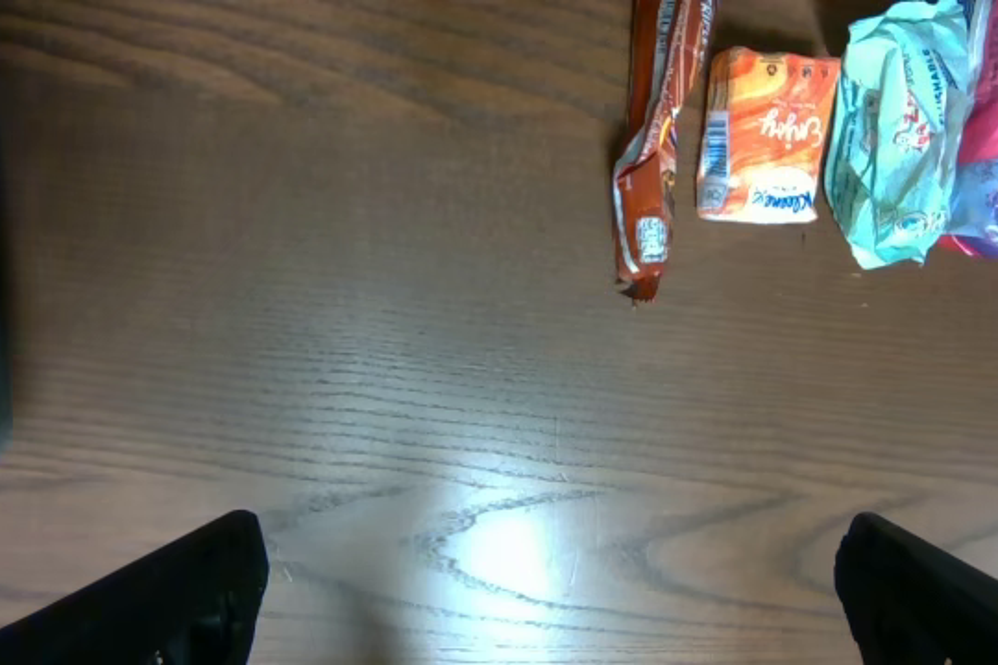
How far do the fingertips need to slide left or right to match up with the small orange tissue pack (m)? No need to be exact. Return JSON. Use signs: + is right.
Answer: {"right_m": 0.10}
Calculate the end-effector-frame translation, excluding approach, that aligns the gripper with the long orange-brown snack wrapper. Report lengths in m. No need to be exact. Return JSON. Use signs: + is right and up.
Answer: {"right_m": 0.04, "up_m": 0.01}
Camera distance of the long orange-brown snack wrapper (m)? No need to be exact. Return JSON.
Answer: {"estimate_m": 0.25}
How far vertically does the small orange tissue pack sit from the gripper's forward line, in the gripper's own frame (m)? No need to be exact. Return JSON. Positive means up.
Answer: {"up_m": 0.05}
